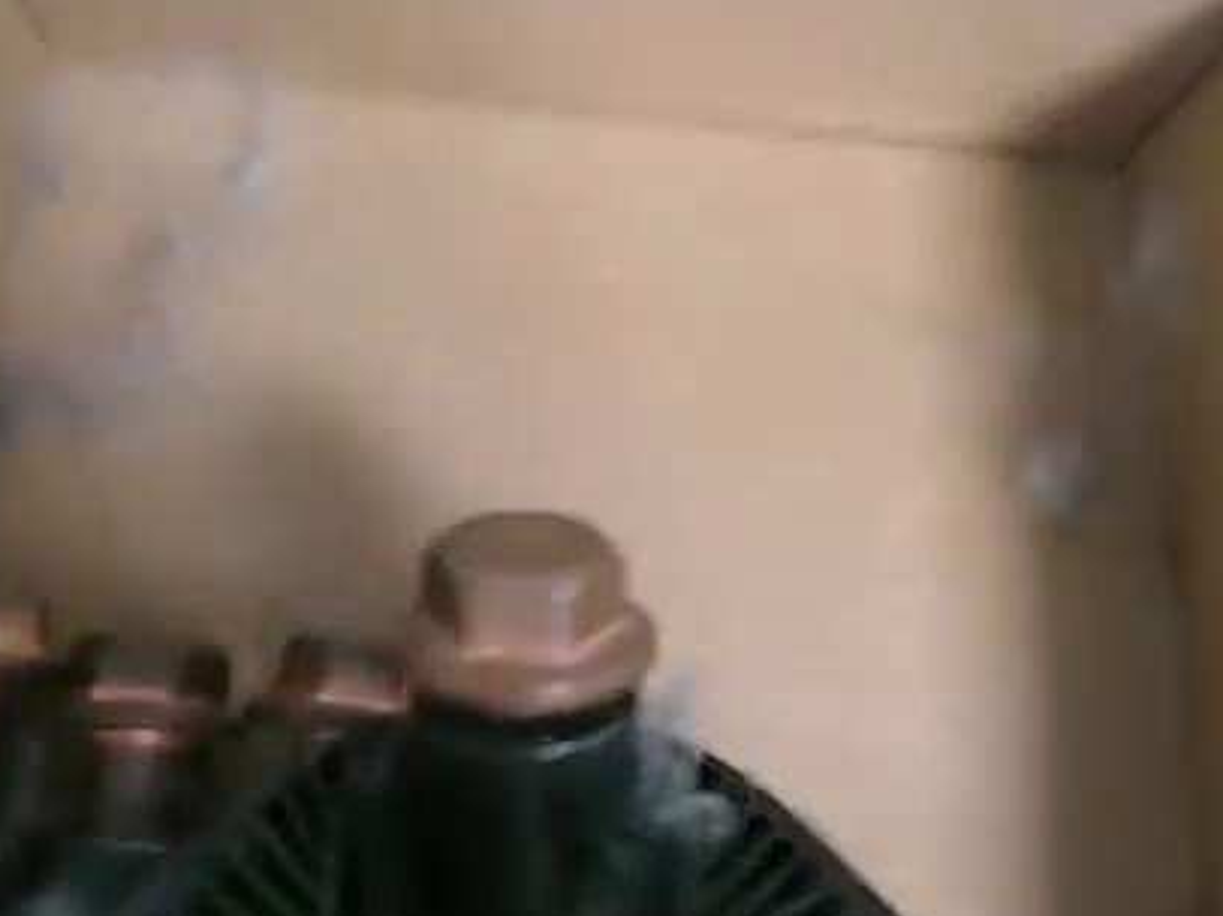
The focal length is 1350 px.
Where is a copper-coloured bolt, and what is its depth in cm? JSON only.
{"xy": [528, 628], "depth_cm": 10.2}
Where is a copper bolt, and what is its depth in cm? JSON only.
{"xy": [152, 697], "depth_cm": 13.9}
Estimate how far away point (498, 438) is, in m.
0.168
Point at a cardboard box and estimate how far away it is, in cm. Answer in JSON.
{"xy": [715, 185], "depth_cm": 18.2}
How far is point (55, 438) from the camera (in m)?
0.164
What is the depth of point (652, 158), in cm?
18.3
